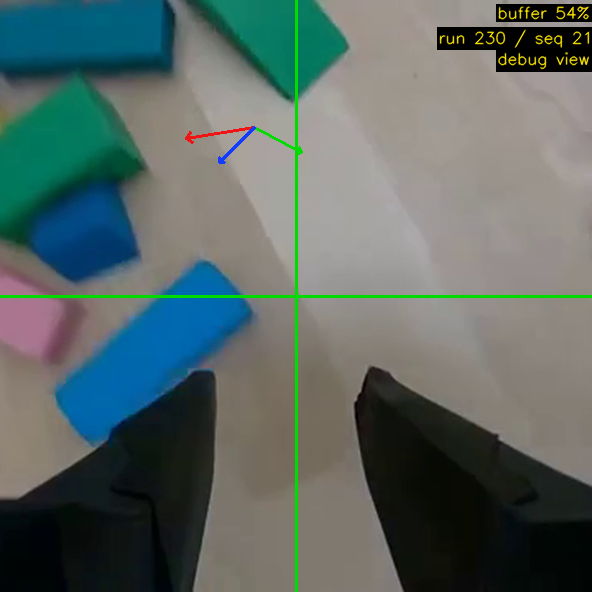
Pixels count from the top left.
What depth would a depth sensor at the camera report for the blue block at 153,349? Approximately 18.3 cm
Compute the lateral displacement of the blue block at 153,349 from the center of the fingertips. Left: 4.2 cm
